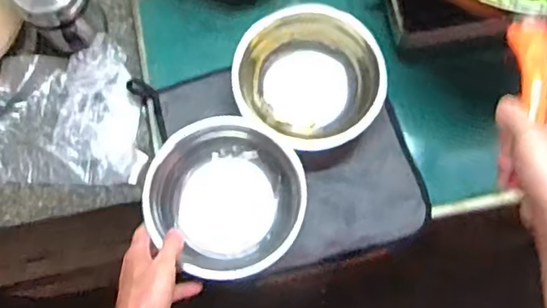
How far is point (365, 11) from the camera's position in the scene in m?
0.878

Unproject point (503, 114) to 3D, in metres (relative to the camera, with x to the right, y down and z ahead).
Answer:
(0.207, -0.036, 0.525)

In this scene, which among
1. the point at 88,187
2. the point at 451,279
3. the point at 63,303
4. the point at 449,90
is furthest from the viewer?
the point at 63,303

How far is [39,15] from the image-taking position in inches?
28.46

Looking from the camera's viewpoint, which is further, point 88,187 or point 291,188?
point 88,187

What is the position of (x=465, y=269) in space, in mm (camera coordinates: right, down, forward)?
(467, 281, 1422)

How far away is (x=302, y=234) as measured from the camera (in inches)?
28.62

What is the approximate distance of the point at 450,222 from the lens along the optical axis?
1424 mm

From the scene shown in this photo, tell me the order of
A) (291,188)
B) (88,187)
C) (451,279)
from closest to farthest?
1. (291,188)
2. (88,187)
3. (451,279)

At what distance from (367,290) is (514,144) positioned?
1.069m

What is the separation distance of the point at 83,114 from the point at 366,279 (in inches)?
37.49

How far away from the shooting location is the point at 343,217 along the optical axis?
2.386ft

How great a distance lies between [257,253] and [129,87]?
0.287 meters

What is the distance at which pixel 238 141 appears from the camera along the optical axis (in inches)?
28.40

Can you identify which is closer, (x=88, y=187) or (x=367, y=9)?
(x=88, y=187)

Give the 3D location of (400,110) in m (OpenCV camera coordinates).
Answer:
(0.196, -0.067, 0.901)

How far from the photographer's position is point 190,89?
779mm

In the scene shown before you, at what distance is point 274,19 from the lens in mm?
736

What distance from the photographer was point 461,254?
55.98 inches

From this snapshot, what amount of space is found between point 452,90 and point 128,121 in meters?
0.464

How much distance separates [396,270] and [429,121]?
698mm

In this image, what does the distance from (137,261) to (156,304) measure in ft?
0.185

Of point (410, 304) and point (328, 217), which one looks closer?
point (328, 217)
